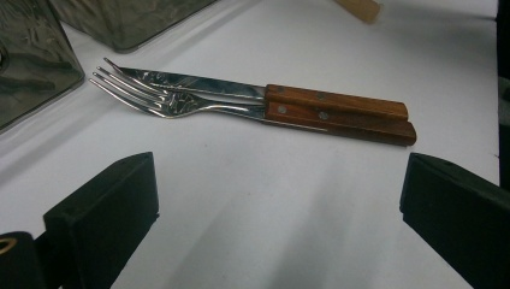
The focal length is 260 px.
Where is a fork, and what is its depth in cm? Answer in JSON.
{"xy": [168, 104], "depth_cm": 16.8}
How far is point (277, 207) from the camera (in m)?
0.137
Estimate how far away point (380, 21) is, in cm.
27.7
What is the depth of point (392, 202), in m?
0.146
